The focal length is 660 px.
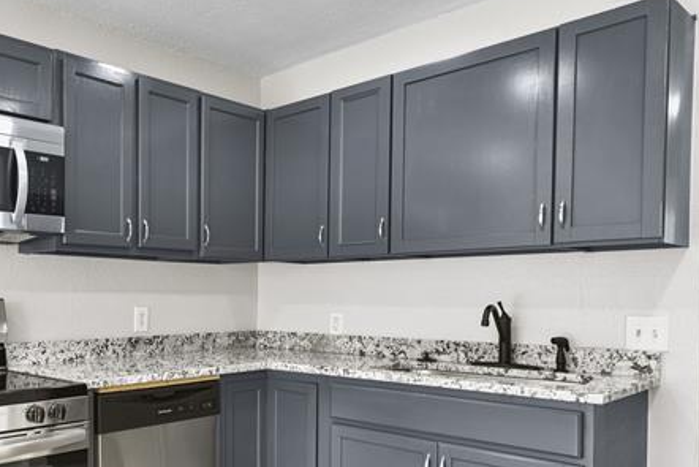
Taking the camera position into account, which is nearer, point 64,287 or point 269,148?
point 64,287

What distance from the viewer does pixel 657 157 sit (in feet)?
8.69

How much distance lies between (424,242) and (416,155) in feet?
1.27

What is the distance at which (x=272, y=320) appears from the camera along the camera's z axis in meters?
3.97

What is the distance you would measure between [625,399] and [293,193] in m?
1.75

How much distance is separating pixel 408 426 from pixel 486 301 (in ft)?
2.66

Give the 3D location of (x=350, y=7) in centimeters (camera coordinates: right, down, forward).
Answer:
(-4, -102, 326)

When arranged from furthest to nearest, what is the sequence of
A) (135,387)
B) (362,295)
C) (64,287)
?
(362,295) → (64,287) → (135,387)

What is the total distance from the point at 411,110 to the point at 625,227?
994 mm

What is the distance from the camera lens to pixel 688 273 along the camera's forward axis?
9.25 ft

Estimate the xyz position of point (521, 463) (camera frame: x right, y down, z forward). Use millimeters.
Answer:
(556, 803, 2465)

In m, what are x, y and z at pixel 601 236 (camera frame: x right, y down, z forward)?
(0.85, 0.03, 2.71)

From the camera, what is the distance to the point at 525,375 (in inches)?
114

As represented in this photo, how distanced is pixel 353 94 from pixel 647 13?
118 cm

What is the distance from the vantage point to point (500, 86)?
9.75ft

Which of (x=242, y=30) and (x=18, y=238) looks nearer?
(x=18, y=238)

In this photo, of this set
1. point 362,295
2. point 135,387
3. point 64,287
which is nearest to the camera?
point 135,387

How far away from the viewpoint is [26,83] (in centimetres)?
249

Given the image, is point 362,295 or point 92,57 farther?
point 362,295

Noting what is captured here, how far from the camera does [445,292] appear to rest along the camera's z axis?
3.38 meters

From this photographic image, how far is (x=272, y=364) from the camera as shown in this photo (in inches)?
121

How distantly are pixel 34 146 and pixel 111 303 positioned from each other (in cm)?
98

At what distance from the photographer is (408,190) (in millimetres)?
3167
